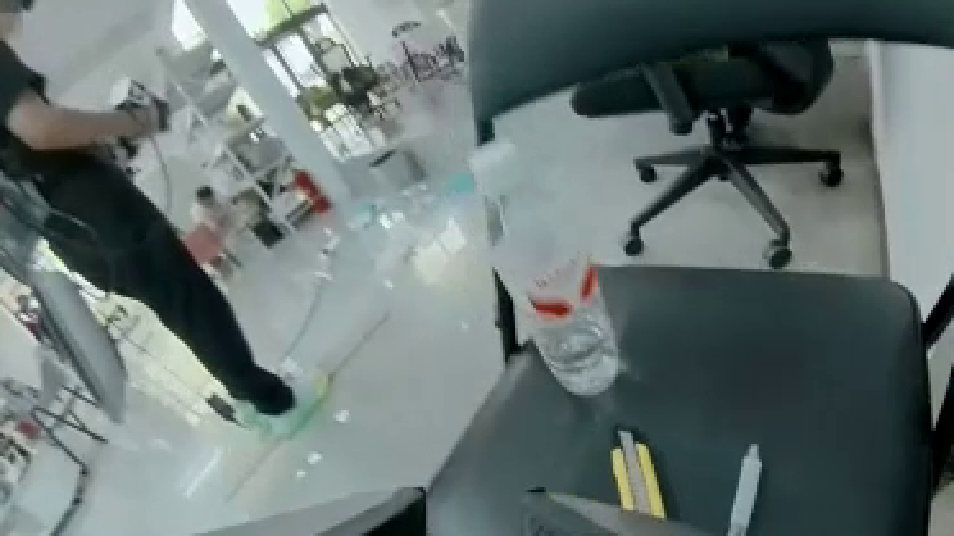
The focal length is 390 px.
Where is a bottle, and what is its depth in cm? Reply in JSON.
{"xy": [552, 280], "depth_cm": 26.3}
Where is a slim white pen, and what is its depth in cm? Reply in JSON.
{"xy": [750, 462], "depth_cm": 23.3}
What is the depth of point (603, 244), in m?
1.158
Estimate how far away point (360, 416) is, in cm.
116.2
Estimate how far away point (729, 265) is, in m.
0.846
